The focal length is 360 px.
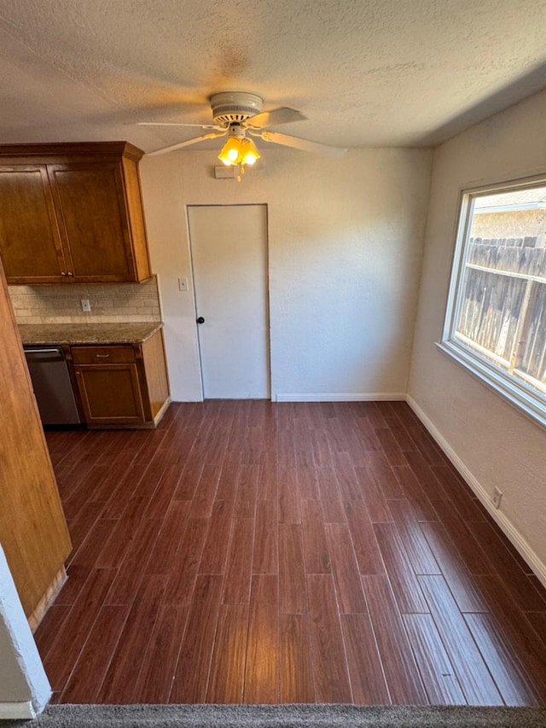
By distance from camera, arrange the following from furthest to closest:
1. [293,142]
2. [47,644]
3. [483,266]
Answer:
[483,266] > [293,142] > [47,644]

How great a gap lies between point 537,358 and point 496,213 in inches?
41.2

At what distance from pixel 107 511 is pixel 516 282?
9.92 ft

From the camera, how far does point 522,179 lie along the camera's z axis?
6.85ft

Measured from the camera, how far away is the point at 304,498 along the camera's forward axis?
8.30 ft

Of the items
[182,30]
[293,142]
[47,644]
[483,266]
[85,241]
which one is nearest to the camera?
[182,30]

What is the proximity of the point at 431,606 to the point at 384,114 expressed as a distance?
2799 mm

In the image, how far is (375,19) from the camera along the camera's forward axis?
1.23m

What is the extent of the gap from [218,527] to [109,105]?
2546 millimetres

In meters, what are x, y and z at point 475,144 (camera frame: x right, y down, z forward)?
(1.41, -1.53, 2.53)

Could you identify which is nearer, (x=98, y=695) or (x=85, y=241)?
(x=98, y=695)

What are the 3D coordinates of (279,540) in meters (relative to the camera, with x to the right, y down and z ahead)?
(0.04, 1.06, 2.18)

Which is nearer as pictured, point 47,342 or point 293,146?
point 293,146

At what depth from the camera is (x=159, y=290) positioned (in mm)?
3625

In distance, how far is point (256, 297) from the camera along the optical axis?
3.69 meters

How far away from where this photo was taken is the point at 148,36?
4.32 feet

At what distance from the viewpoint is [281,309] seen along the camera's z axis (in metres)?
3.68

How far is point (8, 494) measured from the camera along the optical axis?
1.51 metres

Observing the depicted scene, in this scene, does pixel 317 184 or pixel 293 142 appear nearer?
pixel 293 142

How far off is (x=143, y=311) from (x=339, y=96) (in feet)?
8.39

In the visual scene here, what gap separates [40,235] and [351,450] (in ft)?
10.6

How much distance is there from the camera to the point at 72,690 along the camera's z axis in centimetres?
147

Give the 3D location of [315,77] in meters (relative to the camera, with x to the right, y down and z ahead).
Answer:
(0.20, -1.34, 1.70)
